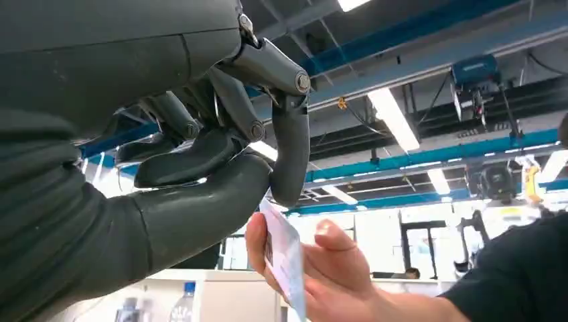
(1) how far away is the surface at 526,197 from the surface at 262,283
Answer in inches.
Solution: Somewhere around 72.4 inches.
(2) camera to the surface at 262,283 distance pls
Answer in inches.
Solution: Estimated at 21.4 inches.
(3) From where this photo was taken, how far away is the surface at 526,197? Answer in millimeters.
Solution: 1673 millimeters or so.
